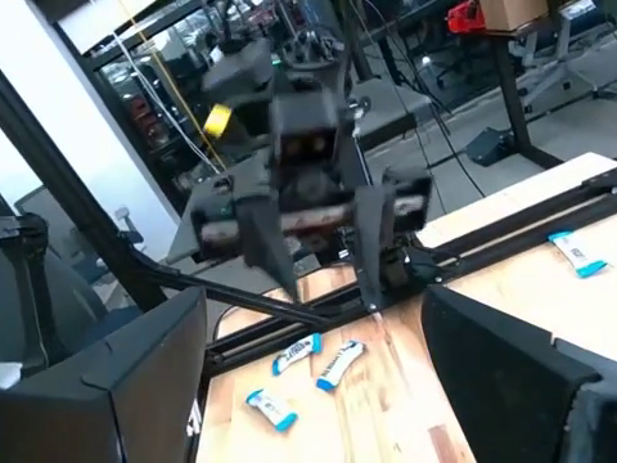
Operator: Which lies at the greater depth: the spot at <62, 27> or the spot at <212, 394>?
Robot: The spot at <62, 27>.
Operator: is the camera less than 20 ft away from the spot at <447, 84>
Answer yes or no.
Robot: Yes.
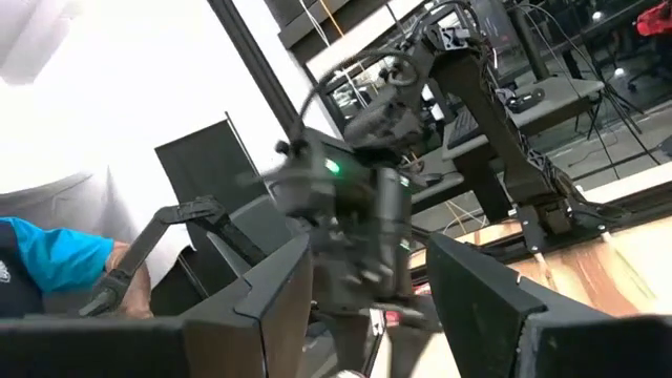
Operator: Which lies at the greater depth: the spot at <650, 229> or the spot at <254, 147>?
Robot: The spot at <254, 147>.
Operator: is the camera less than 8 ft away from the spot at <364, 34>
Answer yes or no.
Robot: No.
